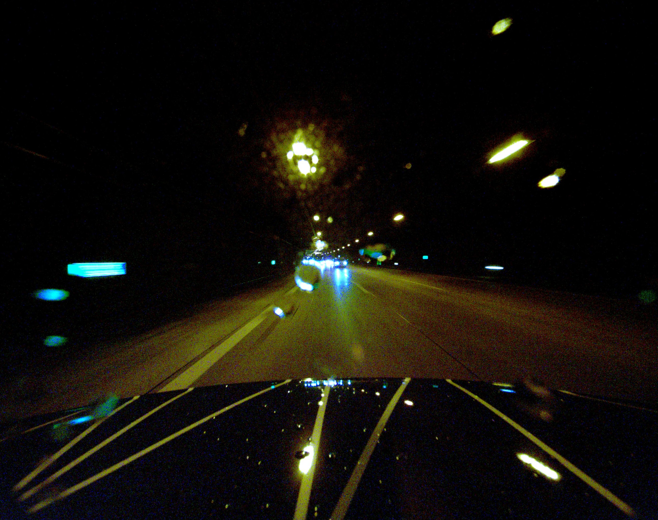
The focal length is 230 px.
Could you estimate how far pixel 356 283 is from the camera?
615 inches

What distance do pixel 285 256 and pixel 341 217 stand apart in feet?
48.2

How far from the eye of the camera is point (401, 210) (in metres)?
16.0

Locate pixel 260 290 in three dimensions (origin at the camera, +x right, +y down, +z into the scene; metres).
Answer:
(-4.10, 1.64, 13.59)

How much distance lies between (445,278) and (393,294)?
8713mm

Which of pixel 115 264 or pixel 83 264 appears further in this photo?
pixel 115 264

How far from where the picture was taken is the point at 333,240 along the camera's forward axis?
41.7 metres

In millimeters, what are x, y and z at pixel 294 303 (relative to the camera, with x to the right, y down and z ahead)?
(-1391, 1616, 9099)

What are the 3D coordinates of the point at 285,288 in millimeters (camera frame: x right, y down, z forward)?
(-2720, 1585, 14100)

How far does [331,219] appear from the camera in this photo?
19.7 metres

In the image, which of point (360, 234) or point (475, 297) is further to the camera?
point (360, 234)

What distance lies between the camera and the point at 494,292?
1002 centimetres

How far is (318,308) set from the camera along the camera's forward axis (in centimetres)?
796

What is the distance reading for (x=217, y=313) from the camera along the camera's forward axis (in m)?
7.79

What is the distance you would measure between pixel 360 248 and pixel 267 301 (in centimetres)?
5547

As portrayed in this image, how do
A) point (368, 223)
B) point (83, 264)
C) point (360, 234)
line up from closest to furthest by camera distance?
point (83, 264) < point (368, 223) < point (360, 234)

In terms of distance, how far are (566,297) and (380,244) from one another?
1391 inches

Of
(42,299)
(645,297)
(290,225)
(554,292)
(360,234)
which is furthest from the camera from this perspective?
(360,234)

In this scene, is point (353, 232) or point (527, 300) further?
point (353, 232)

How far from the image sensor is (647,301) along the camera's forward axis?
268 inches

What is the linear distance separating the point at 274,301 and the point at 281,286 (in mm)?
5677

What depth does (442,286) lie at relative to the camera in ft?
41.2

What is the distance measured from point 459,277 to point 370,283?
22.2 ft
